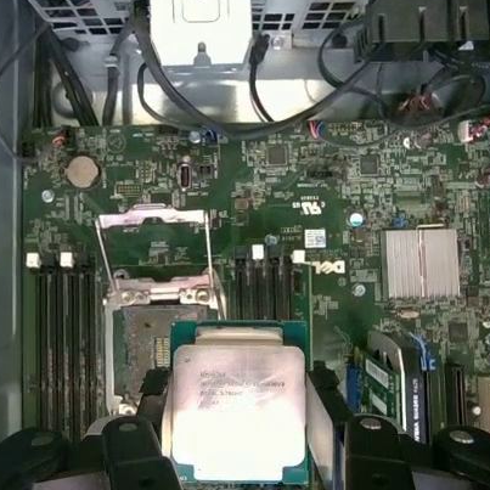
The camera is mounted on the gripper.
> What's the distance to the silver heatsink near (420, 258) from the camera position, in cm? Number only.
29.3
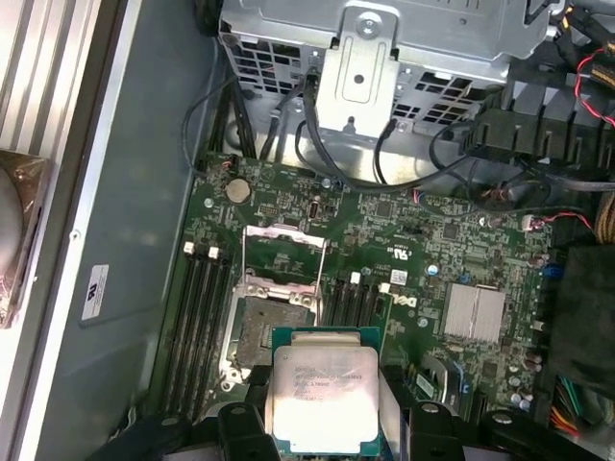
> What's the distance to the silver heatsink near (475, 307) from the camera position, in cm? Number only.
30.5
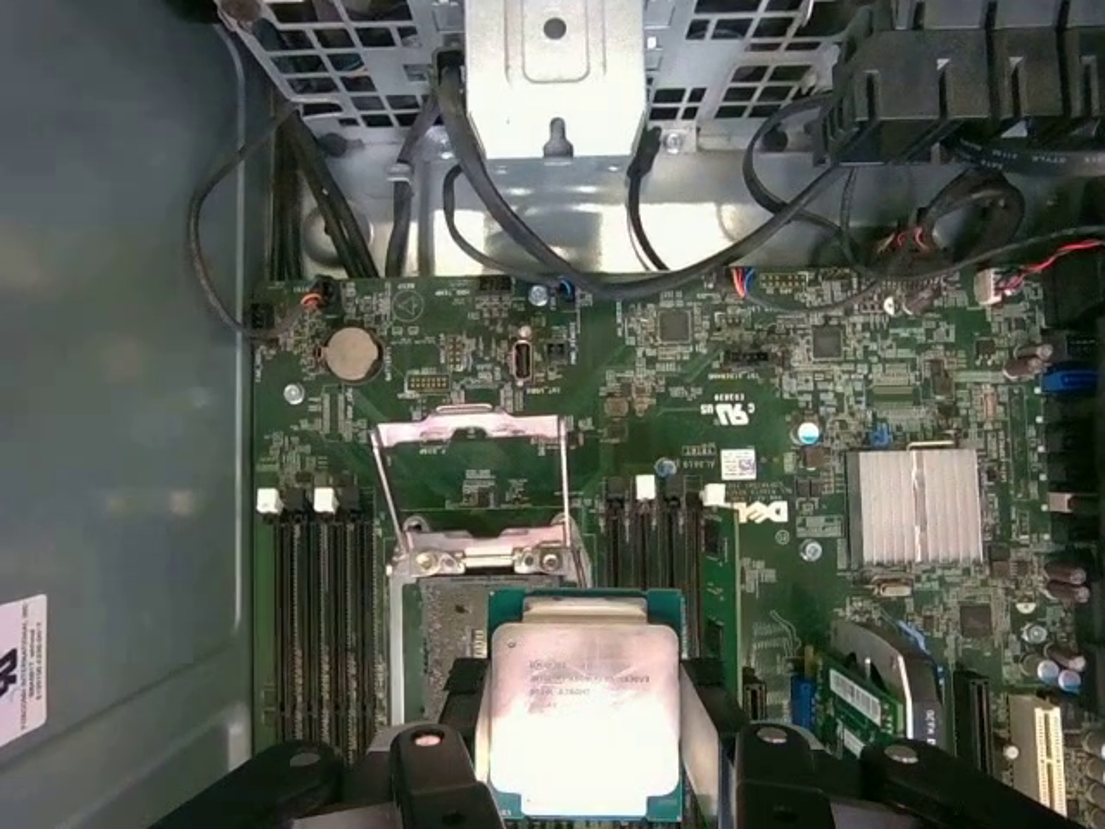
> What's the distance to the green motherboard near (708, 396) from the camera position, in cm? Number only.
26.0
